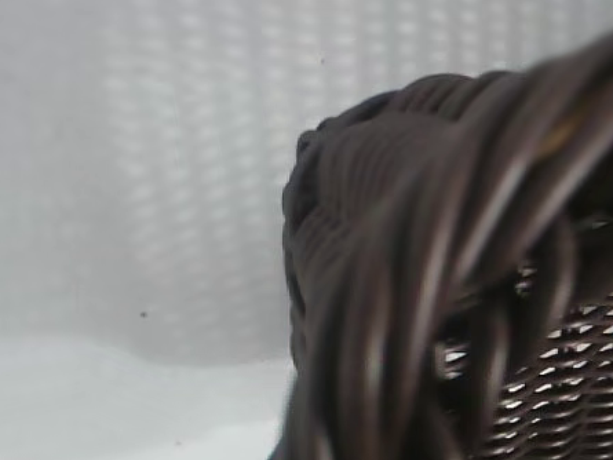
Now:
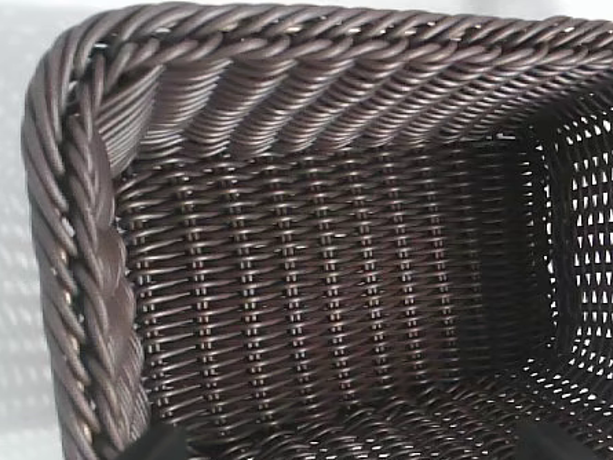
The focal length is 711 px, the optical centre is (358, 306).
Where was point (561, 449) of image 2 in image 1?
on the gripper
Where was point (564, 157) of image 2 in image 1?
out of view
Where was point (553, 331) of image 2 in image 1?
out of view
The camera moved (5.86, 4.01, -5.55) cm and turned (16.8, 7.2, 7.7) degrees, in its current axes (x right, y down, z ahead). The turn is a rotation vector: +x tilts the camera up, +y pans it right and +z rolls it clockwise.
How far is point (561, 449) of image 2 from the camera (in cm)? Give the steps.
Same point in image 1: it moves with the camera, so can't triangulate
Depth by eye ≈ 10.9 cm
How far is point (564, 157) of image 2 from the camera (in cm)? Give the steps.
Same point in image 1: out of view, so can't triangulate
Depth by eye ≈ 32.5 cm
